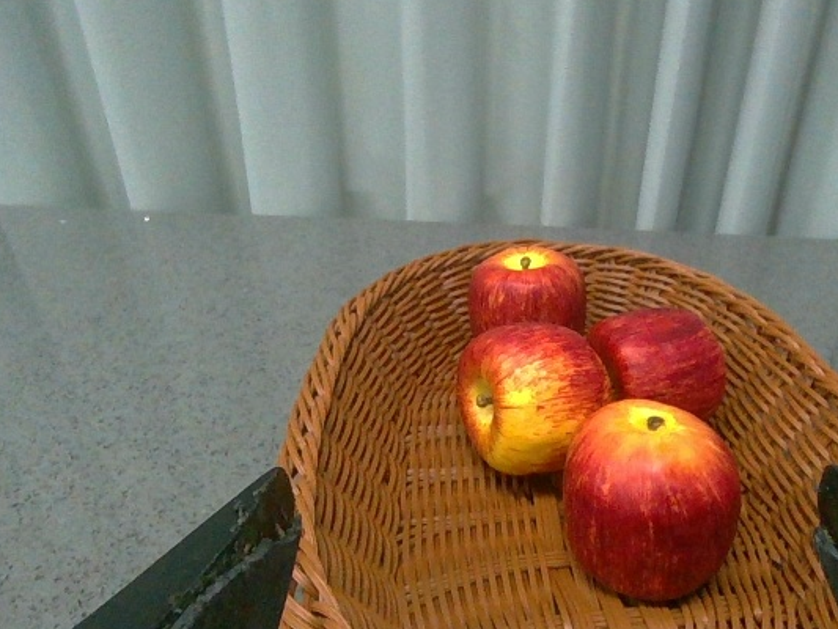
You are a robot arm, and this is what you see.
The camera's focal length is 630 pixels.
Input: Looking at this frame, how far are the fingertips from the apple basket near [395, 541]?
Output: ~7.0 in
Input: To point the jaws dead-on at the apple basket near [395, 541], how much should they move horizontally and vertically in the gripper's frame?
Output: left 1.9 in, down 5.2 in
